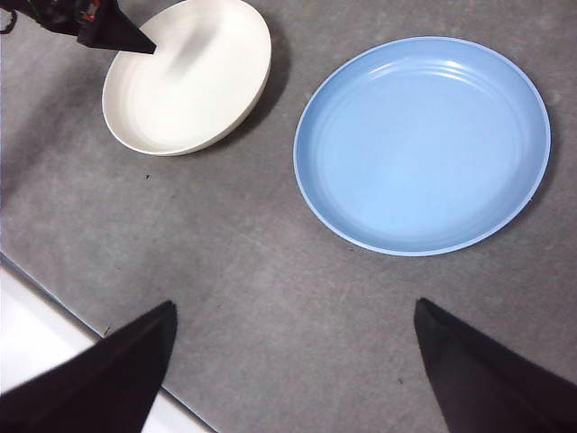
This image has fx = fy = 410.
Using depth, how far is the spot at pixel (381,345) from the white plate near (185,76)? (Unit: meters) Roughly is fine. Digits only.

0.35

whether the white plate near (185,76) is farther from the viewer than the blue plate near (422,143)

yes

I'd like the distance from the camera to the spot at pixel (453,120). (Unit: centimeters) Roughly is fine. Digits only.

35

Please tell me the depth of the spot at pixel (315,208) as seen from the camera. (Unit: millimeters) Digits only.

339

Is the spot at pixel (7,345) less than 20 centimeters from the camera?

no

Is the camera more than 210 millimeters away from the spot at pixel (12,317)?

yes

